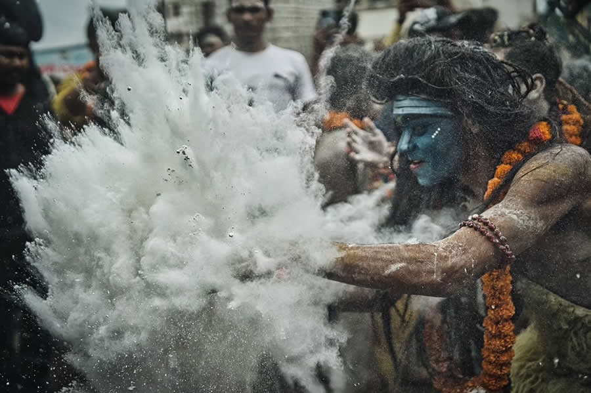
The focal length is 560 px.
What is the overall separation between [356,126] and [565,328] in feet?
4.19

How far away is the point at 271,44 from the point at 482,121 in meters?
1.27

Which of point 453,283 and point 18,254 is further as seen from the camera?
point 18,254

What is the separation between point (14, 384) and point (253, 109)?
1705mm

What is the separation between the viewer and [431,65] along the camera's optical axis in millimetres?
2357

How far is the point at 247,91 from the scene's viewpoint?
7.68 feet

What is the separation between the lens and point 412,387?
2.53 m

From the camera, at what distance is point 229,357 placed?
2203mm

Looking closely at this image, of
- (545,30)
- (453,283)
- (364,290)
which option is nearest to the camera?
(453,283)

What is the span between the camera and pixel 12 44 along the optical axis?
3467 mm

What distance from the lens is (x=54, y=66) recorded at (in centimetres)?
378

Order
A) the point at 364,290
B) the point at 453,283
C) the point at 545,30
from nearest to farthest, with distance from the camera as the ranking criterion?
1. the point at 453,283
2. the point at 364,290
3. the point at 545,30

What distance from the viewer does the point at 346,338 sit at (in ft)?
7.88

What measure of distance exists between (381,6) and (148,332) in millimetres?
2891

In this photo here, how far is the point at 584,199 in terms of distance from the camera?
2.26 m

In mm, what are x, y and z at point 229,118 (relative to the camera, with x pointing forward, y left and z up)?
(2148, 255, 302)

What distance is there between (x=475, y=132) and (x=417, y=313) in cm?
84

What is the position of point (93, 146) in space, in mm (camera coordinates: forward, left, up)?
(2217, 805, 199)

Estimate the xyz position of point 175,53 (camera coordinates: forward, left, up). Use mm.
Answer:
(2250, 488, 579)

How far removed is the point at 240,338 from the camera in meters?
2.18

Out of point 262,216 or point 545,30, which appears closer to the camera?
point 262,216

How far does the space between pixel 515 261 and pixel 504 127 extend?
1.85ft

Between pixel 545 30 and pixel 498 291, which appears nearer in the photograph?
pixel 498 291
